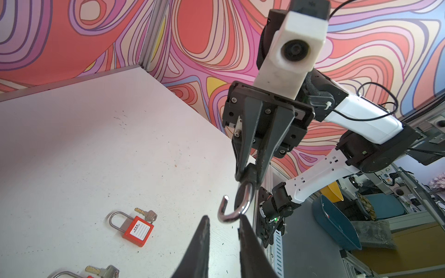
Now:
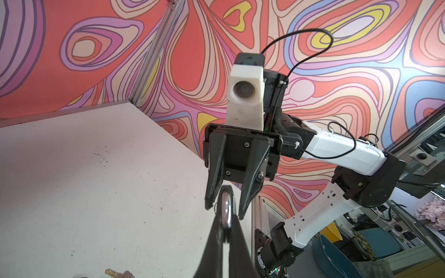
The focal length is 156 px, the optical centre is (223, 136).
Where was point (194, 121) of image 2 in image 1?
[203, 86]
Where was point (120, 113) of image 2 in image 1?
[132, 78]
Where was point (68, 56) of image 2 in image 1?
[77, 20]
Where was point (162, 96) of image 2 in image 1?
[170, 60]
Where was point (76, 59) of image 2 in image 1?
[84, 23]
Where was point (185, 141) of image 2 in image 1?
[196, 106]
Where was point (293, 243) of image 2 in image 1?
[292, 200]
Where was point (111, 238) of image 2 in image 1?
[136, 186]
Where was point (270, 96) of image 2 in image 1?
hidden
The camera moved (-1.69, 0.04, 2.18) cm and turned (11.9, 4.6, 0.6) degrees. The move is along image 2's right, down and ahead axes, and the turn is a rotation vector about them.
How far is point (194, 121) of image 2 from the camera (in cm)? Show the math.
Match in image 1: (203, 86)
Lens distortion: small
With the camera's turn undone = (203, 86) rotated by (-11.9, -4.6, -0.6) degrees = (191, 120)
Disparity in x = 191 - 194 = -3 px, too small to triangulate
Depth ≈ 74.8 cm
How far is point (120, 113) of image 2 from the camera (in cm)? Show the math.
Match in image 1: (132, 78)
Lens distortion: small
With the camera's turn undone = (132, 78) rotated by (-11.9, -4.6, -0.6) degrees = (119, 112)
Disparity in x = 119 - 120 = -1 px, too small to triangulate
Depth ≈ 60.9 cm
